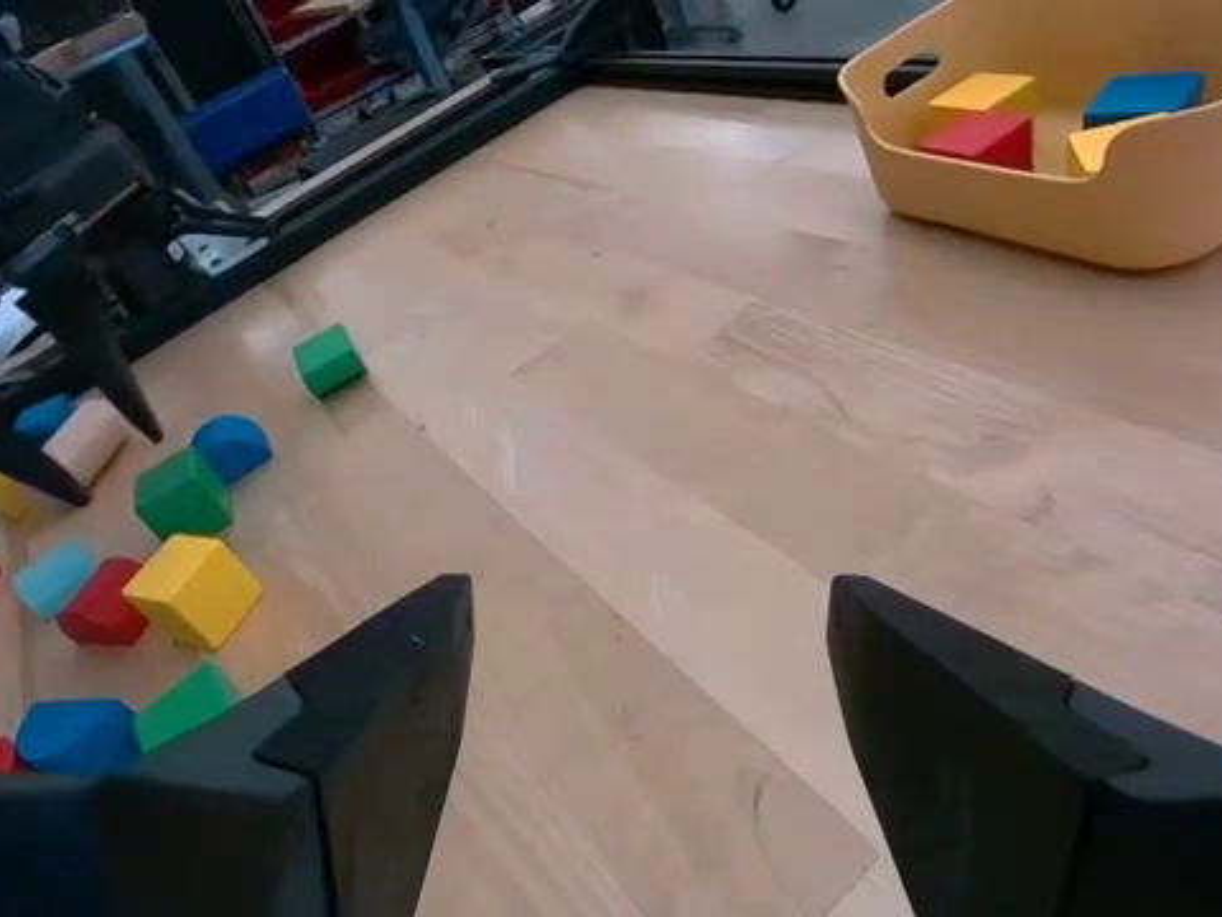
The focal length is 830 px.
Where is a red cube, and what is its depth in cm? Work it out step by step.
Pixel: (989, 136)
Edges: (938, 130), (1031, 143)
Apparent span = sqrt((1031 - 938)^2 + (143 - 130)^2) = 94 px
True span: about 3.5 cm
Distance from the camera = focal length * true span / apparent span = 830 * 3.5 / 94 = 30.9 cm
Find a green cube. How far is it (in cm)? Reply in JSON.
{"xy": [187, 505], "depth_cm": 35.0}
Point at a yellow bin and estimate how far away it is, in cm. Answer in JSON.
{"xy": [1205, 164], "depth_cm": 24.3}
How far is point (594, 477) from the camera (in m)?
0.302
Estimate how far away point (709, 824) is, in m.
0.194
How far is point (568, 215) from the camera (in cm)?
48.8
